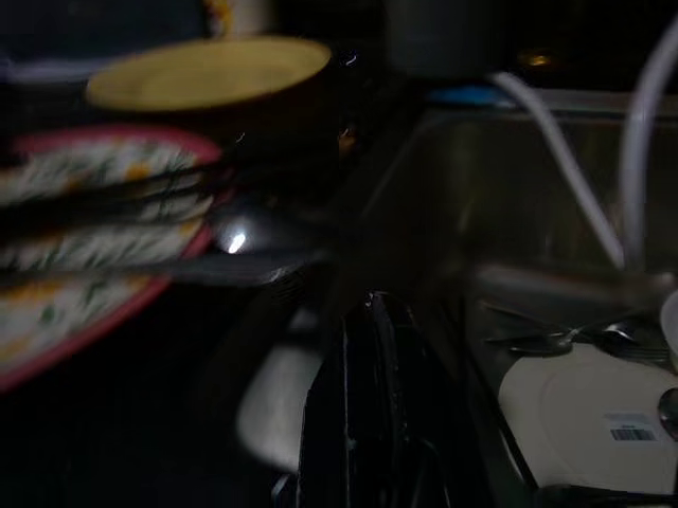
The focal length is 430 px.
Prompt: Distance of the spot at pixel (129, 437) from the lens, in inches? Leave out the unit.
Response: 5.0

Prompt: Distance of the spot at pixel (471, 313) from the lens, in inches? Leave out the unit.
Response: 17.2

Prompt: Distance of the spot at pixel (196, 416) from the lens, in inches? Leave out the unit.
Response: 5.7

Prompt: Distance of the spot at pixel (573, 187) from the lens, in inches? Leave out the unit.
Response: 14.2

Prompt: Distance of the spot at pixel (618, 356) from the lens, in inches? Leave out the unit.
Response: 15.3

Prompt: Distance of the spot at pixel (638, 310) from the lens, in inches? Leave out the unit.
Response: 16.3

